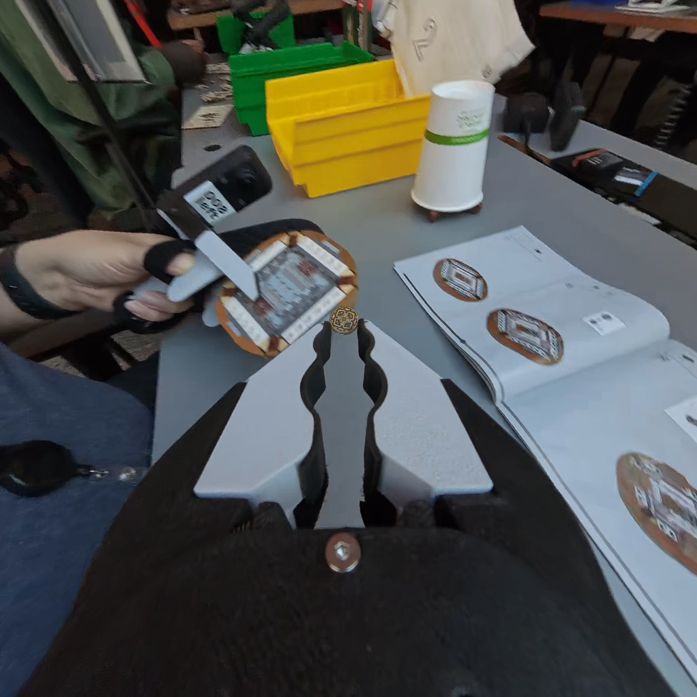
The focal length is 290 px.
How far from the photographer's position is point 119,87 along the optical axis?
71.2 cm

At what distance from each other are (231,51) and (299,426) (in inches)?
65.92

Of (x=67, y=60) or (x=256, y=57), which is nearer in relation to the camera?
(x=67, y=60)

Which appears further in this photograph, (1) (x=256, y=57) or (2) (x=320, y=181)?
(1) (x=256, y=57)

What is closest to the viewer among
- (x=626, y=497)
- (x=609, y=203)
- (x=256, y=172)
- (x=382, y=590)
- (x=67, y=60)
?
(x=382, y=590)

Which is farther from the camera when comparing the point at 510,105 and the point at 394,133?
the point at 510,105

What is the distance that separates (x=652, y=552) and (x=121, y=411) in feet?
1.258

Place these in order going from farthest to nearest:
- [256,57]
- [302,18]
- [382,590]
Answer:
[302,18], [256,57], [382,590]

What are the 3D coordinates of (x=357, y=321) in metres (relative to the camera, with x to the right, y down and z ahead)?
(0.004, -0.014, 0.153)

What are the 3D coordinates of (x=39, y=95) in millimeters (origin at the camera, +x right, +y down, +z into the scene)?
(-767, -628, 725)

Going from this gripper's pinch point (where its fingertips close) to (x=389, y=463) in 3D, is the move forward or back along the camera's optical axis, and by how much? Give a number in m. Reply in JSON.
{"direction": "back", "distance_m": 0.084}

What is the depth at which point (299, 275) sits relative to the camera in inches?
8.04

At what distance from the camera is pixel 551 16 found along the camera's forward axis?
148.3 centimetres

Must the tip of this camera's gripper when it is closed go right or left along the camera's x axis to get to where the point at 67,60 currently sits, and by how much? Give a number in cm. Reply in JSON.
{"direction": "left", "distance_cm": 44.5}

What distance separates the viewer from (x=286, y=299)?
0.198m

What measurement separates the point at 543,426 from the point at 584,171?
0.435 meters

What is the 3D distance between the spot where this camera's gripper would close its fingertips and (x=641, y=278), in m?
0.345

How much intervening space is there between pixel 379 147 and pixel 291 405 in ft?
1.484

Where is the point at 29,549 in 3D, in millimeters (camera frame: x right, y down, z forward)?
(-165, 104, 151)

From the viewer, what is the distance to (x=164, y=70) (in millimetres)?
780

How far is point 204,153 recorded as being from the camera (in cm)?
59.8

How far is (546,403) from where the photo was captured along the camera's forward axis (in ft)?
0.755

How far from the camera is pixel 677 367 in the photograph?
0.237 metres

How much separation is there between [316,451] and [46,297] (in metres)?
0.307

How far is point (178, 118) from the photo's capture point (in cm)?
87.4

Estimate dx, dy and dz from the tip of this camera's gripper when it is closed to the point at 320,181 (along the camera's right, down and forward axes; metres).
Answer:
(-0.040, -0.232, 0.276)

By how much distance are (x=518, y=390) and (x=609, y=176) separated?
40.8 centimetres
